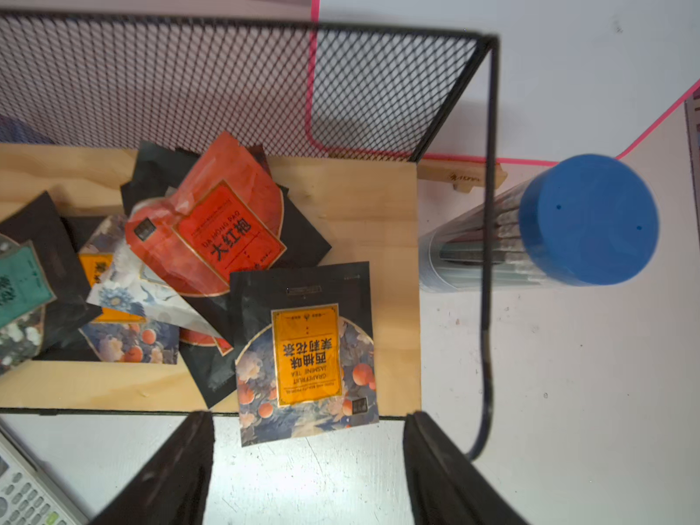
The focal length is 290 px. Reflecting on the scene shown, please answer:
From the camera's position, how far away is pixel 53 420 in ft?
0.932

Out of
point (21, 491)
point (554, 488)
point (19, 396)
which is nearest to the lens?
point (19, 396)

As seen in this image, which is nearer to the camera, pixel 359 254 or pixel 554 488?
pixel 359 254

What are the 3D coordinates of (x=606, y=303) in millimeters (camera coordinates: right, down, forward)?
(315, 48, 405)

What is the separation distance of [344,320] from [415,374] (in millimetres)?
54

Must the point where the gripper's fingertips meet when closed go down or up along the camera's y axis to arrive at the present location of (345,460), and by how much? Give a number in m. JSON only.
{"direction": "down", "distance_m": 0.156}

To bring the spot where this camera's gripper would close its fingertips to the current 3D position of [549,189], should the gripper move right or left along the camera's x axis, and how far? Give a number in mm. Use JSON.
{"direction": "right", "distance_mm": 116}

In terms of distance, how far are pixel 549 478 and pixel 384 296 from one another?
34.1cm

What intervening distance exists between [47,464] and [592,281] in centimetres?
50.2

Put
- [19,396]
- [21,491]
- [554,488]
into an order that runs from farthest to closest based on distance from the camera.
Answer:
[554,488] → [21,491] → [19,396]

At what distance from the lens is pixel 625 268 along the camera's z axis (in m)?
0.174

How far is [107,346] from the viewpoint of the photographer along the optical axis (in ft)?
0.530

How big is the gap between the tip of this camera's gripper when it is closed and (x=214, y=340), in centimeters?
10.4

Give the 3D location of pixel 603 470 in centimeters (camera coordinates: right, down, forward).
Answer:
(29.0, 22.5, 37.7)

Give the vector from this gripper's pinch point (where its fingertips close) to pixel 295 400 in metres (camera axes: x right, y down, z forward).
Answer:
(-0.022, 0.024, 0.073)

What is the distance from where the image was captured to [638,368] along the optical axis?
0.402m

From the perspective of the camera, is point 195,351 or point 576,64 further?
point 576,64

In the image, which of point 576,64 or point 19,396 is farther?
point 576,64

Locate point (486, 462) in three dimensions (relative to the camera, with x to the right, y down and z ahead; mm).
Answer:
(152, 212, 354)

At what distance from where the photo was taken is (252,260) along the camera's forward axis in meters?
0.171

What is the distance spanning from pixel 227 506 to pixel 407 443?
49 mm

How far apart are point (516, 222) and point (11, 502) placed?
50.4 centimetres

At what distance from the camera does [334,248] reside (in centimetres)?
19.0

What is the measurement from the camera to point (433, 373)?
35.6 cm

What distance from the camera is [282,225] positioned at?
0.598ft

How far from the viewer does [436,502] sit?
6.4 centimetres

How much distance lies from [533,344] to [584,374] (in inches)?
2.75
